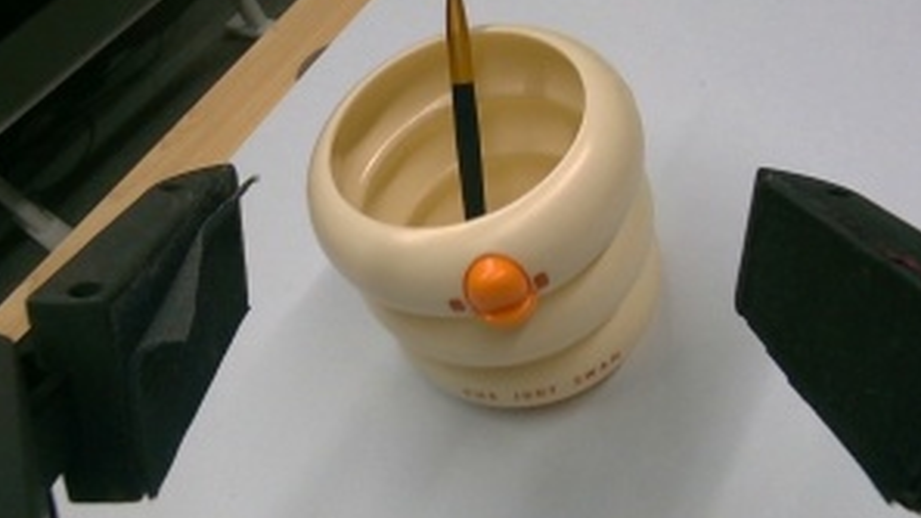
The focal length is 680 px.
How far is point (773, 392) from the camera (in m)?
0.216
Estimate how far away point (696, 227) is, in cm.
26.2
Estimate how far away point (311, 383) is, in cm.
27.3
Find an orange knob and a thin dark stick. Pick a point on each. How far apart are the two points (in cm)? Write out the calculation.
Orange knob: pixel (500, 290), depth ≈ 16.9 cm
Thin dark stick: pixel (460, 29), depth ≈ 20.9 cm
Difference across the image ≈ 7.4 cm
Depth difference = 20.9 − 16.9 = 4.0 cm
Distance = √(difference across the image² + depth difference²) = √(7.4² + 4.0²) = 8.4 cm
